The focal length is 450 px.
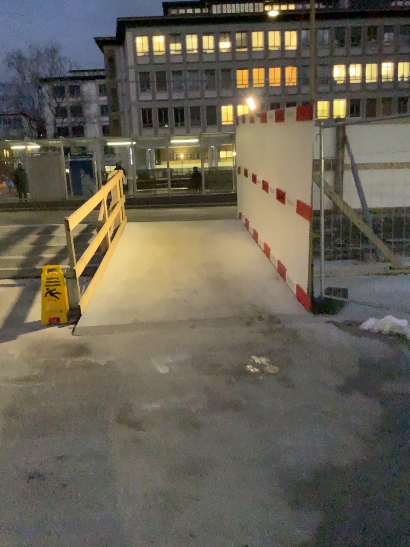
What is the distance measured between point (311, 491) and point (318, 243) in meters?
3.06

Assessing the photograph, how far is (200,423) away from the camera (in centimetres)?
276

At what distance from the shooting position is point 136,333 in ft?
14.2

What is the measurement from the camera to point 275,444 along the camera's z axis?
8.24ft

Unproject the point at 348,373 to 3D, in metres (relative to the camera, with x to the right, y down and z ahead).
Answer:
(1.06, 0.78, 3.33)

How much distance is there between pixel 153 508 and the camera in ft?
6.79

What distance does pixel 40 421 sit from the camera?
9.34 feet

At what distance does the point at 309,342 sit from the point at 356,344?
392mm

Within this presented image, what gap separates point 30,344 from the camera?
4199 mm

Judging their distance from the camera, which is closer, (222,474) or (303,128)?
(222,474)

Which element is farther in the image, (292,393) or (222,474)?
(292,393)

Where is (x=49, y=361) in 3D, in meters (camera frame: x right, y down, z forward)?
(-1.30, 0.78, 3.78)

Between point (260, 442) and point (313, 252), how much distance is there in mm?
2715

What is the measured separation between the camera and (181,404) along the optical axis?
118 inches

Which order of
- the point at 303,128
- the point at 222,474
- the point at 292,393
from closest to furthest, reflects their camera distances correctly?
1. the point at 222,474
2. the point at 292,393
3. the point at 303,128

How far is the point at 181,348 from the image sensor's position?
3949 mm

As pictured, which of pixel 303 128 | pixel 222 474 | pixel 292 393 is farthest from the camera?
pixel 303 128

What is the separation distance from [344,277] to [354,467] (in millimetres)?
2890

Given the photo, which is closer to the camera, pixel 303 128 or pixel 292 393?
pixel 292 393

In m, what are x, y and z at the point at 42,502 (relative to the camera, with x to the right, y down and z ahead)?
(-0.76, 1.11, 2.14)

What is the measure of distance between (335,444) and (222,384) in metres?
0.98

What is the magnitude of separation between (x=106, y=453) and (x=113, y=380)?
3.00 feet

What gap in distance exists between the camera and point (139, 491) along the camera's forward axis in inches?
86.0
